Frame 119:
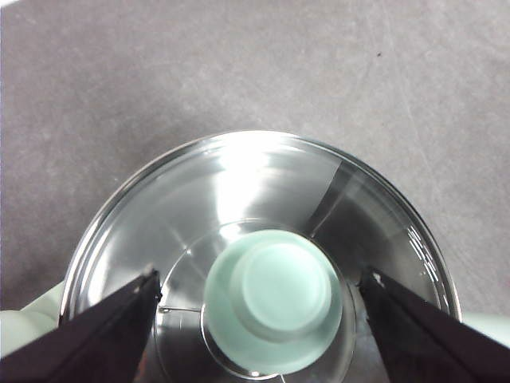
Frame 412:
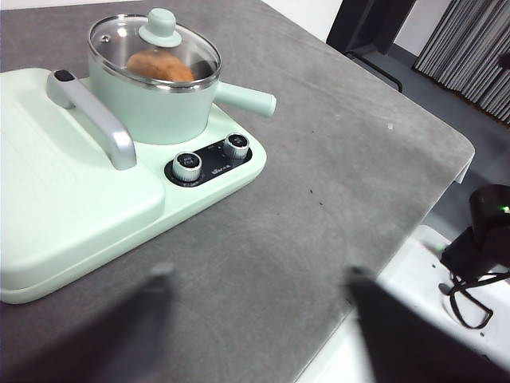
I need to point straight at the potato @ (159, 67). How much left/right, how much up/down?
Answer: Left 12.1 cm, up 5.9 cm
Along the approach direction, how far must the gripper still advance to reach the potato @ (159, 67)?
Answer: About 34.8 cm
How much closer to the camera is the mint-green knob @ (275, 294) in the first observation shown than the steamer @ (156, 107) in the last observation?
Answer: 30.8 cm
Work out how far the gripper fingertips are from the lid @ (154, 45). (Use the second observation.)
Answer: About 38.1 cm
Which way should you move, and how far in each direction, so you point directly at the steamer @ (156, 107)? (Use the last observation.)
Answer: Left 12.1 cm, up 1.5 cm
